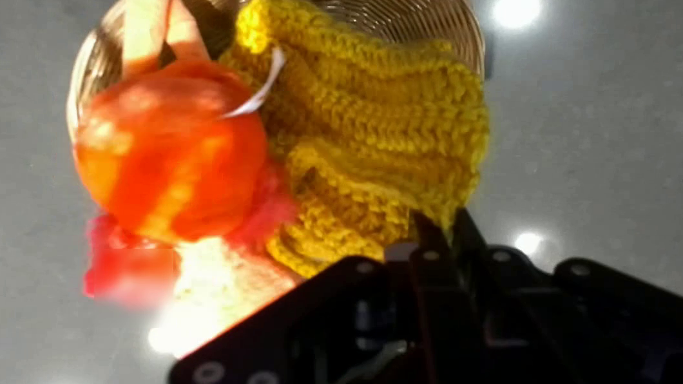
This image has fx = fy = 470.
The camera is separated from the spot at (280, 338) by 3.7 inches.
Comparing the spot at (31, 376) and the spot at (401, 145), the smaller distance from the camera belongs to the spot at (401, 145).
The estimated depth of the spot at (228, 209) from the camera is 7.0 inches.
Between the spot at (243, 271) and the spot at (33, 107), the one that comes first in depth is the spot at (243, 271).
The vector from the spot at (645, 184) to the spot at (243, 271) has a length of 13.8 inches.
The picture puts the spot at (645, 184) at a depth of 15.0 inches.
